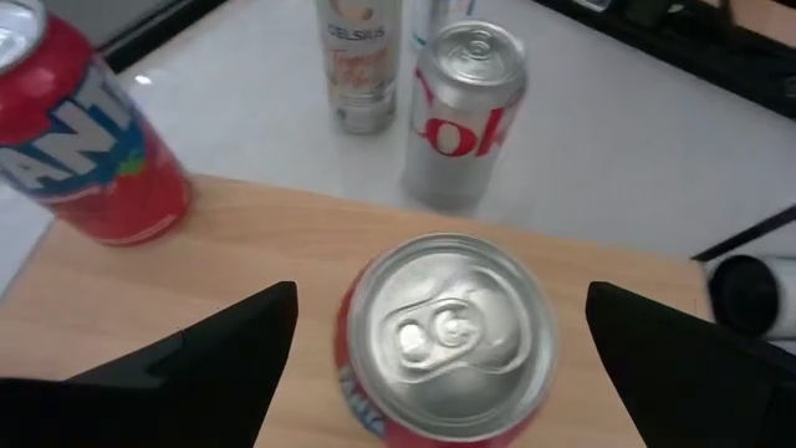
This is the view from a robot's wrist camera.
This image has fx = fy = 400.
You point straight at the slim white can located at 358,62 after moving four centimetres to the left and seven centimetres up.
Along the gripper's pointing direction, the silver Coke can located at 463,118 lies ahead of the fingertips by thirteen centimetres.
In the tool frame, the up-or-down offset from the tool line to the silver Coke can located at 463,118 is four centimetres up.
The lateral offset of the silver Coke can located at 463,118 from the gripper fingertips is two centimetres to the right.
